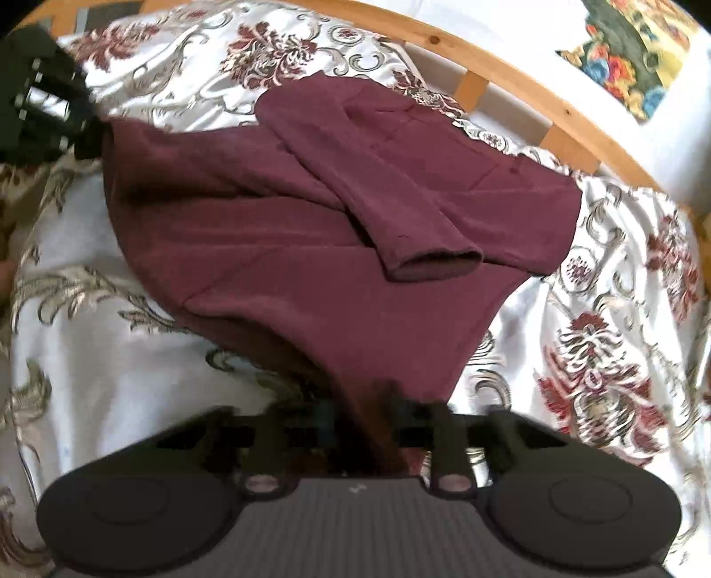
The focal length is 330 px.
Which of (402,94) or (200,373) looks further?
(402,94)

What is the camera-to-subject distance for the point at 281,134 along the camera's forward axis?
0.314m

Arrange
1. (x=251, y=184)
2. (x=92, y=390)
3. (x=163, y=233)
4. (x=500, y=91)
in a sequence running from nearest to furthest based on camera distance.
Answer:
1. (x=92, y=390)
2. (x=163, y=233)
3. (x=251, y=184)
4. (x=500, y=91)

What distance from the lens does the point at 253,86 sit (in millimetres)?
372

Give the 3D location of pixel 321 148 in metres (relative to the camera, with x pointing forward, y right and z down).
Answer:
(0.297, -0.037, -0.158)

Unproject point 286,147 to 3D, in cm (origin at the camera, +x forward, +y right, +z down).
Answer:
(30.0, -7.4, -16.3)

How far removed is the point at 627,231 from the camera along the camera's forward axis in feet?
1.066

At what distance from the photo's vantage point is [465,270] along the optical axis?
25.3 cm

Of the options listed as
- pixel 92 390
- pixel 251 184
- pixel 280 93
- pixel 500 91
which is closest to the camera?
pixel 92 390

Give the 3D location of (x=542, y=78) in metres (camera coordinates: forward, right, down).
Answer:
(0.457, 0.362, -0.457)

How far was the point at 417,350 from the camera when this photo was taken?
0.202 metres

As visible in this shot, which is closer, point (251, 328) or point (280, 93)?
point (251, 328)

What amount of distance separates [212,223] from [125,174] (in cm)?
7.5

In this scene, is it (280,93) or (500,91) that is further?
(500,91)

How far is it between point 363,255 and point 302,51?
440 millimetres

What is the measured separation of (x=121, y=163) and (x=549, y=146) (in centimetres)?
64.1

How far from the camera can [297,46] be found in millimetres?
412

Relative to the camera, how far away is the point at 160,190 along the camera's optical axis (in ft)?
0.591

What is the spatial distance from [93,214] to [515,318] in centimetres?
32.8

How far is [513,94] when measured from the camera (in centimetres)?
46.3

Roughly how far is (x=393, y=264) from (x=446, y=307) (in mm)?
51

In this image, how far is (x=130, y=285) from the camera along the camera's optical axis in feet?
0.501

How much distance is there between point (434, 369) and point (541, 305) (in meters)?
0.133
